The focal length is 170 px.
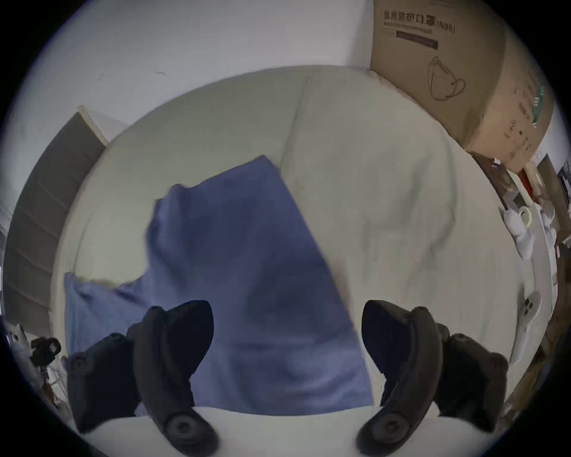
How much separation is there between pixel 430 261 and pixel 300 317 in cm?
13.7

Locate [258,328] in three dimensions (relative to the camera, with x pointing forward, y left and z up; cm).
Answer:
(12.2, 2.2, -8.1)

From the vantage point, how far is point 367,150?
19.4 cm

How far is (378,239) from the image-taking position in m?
0.143

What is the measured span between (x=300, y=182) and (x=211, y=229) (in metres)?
0.107

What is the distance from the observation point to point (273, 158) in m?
0.203

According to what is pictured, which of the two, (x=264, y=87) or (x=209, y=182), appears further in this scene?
(x=264, y=87)

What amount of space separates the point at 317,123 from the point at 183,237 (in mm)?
249

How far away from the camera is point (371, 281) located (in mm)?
128

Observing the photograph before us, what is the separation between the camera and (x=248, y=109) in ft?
0.923

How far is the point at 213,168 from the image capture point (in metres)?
0.210

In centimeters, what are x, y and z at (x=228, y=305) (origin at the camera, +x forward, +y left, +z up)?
(13.2, 4.9, -6.7)

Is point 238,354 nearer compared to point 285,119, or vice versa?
point 238,354

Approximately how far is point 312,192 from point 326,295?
4.05 inches

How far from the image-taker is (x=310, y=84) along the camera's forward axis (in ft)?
1.076

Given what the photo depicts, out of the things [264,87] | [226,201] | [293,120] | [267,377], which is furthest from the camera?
[264,87]

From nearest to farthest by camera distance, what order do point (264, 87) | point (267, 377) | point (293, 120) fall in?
1. point (267, 377)
2. point (293, 120)
3. point (264, 87)

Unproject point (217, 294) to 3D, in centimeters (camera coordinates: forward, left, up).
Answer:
(13.8, 6.1, -5.9)

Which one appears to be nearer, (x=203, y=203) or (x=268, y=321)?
(x=268, y=321)

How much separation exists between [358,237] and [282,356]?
12.2cm

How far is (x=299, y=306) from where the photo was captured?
126 millimetres

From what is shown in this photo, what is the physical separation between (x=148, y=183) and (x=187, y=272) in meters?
0.201

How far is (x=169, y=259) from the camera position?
158 mm
